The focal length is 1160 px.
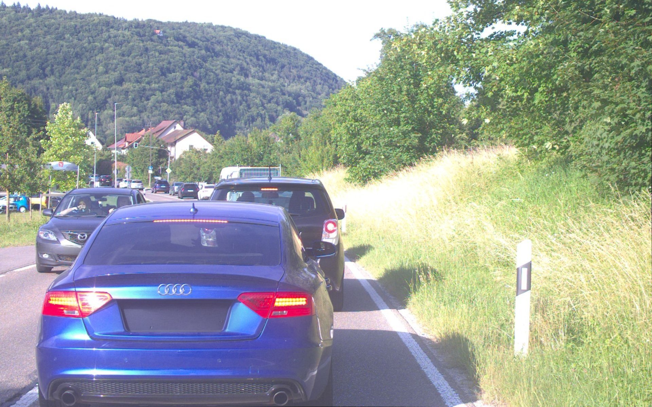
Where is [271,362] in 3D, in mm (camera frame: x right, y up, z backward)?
(-291, -899, -6450)

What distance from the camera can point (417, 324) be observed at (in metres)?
13.0

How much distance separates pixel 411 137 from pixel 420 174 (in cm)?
639

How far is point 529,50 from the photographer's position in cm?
2745

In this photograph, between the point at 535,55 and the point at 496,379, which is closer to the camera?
the point at 496,379

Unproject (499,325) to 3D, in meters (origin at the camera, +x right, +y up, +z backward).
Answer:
(1.68, -1.21, -11.19)

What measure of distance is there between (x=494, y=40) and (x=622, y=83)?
672 cm

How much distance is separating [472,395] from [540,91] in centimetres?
1855

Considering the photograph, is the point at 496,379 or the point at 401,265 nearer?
the point at 496,379

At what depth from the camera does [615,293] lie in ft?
39.5

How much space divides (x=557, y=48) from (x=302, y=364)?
61.7ft

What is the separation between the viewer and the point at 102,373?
6400 millimetres

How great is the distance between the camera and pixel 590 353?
9.43 metres

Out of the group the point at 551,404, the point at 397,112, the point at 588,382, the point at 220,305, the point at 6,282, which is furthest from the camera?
the point at 397,112

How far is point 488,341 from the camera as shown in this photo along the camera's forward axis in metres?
10.5

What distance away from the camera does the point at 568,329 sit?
1028 centimetres

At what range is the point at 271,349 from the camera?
21.1 feet

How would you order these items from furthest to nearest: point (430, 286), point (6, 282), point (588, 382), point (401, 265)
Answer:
point (401, 265) → point (6, 282) → point (430, 286) → point (588, 382)

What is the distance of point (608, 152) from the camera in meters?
20.0

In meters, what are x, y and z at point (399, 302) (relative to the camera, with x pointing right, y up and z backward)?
(1.00, -1.36, -15.41)

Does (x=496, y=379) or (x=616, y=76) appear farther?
(x=616, y=76)

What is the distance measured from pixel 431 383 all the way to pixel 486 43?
62.2 ft

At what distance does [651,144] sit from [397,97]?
121 ft
